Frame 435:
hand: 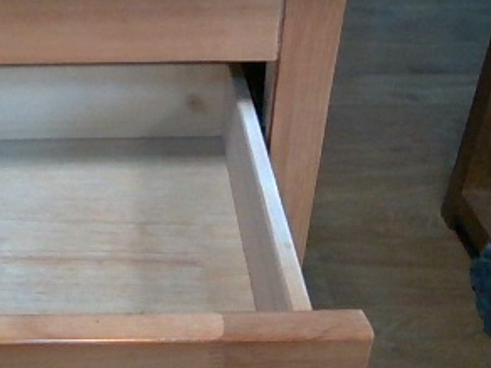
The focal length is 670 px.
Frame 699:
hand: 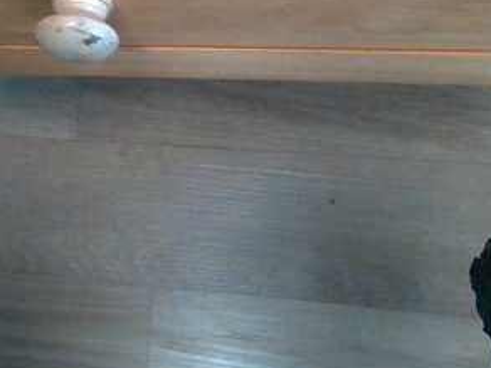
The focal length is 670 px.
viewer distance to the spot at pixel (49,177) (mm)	538
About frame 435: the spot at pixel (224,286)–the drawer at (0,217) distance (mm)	162
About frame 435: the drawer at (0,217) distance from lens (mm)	448
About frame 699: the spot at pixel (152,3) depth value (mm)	199
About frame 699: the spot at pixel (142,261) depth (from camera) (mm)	521
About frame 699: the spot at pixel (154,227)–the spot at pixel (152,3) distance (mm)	341
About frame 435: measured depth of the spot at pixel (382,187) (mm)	999
